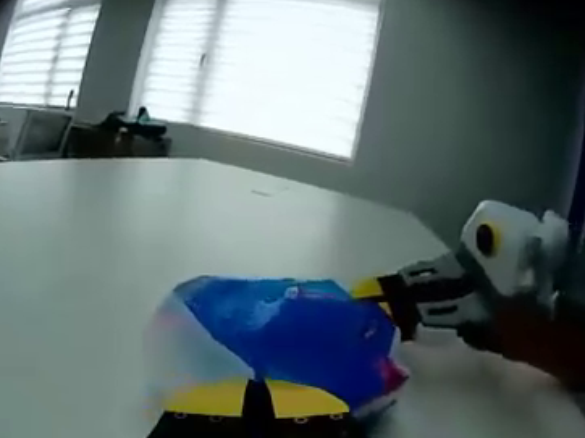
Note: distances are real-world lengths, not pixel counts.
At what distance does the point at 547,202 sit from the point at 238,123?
2.21m

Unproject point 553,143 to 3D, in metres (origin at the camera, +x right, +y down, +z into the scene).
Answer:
(1.747, -0.501, 1.745)

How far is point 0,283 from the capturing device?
219 mm

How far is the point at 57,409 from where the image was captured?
0.442ft

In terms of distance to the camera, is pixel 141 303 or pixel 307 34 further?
pixel 307 34

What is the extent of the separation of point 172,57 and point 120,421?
276.0 centimetres

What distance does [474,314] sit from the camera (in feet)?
0.75

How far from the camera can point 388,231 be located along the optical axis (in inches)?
36.95

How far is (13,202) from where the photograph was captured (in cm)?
41.7

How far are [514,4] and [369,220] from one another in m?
2.10

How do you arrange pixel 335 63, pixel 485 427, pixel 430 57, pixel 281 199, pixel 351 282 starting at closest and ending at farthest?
pixel 485 427
pixel 351 282
pixel 281 199
pixel 430 57
pixel 335 63

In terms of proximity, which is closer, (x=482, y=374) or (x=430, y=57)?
(x=482, y=374)

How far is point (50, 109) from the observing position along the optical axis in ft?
8.96

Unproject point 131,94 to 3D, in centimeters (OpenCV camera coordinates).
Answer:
(-128.4, -101.8, 242.8)

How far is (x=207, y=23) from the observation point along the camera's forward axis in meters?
2.27

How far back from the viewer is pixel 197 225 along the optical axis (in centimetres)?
55.9

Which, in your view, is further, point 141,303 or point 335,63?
point 335,63

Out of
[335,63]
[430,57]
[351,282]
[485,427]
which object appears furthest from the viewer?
[335,63]

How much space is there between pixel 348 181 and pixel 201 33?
1586 millimetres

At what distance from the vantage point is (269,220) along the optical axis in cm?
72.6

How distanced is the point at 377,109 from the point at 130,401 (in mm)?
2127

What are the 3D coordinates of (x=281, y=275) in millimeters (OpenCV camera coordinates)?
(-13, 72, 434)

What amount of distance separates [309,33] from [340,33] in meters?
0.21
